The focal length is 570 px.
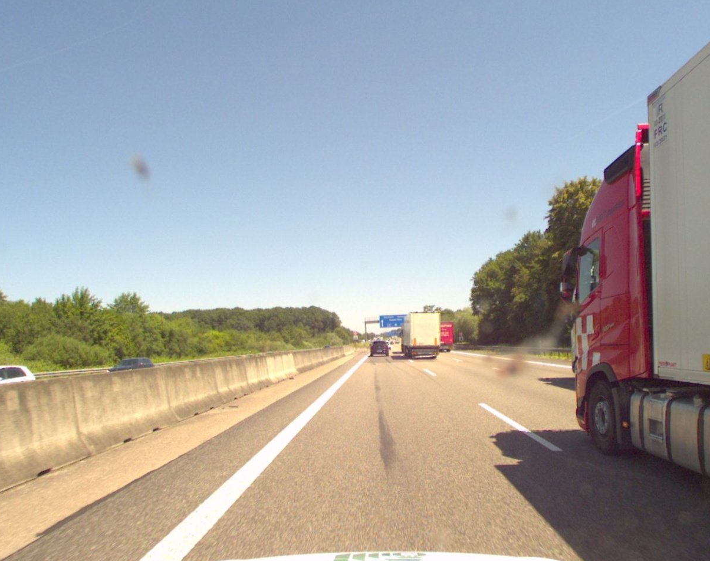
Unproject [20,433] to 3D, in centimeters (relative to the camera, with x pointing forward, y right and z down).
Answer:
(687, -401, 184)

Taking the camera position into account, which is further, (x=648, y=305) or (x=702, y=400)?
(x=648, y=305)

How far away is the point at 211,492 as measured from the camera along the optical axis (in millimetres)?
5820

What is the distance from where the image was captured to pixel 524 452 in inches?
293

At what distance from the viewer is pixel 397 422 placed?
10.5 m

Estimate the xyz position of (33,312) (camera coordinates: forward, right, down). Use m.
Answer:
(78.64, -43.41, 4.45)

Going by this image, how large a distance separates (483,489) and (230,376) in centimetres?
1216

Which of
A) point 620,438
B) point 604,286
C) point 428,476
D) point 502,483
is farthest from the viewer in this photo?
point 604,286

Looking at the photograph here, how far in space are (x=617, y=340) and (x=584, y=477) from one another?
5.99ft

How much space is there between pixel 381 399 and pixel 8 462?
973cm

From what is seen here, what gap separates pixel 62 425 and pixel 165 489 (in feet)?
9.09

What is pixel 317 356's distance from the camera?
39115mm

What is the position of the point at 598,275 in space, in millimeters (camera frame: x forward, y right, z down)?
(7228, 3110, -46)

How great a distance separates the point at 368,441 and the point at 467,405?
201 inches

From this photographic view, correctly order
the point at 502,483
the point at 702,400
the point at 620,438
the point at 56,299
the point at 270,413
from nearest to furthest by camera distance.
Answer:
the point at 702,400 < the point at 502,483 < the point at 620,438 < the point at 270,413 < the point at 56,299

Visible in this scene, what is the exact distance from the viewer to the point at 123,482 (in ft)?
20.8

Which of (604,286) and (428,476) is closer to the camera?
(428,476)

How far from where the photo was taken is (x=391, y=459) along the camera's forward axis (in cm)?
723

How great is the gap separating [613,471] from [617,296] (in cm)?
209

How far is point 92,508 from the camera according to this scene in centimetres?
521

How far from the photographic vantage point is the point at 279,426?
10.2m

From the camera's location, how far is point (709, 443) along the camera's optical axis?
16.5 ft

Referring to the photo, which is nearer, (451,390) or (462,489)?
(462,489)
